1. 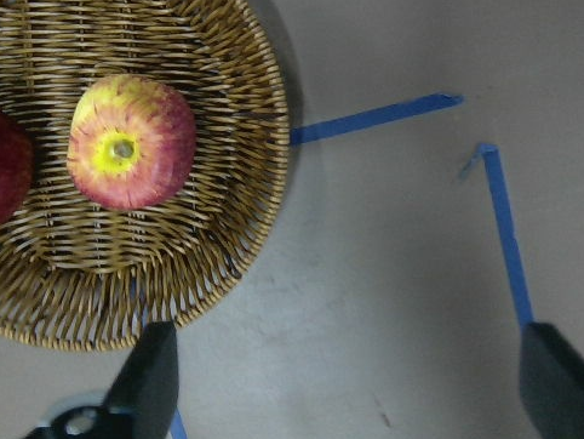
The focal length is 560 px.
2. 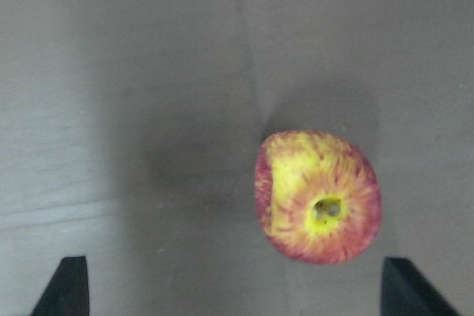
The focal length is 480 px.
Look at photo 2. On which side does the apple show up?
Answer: Right
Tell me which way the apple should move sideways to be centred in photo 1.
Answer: Right
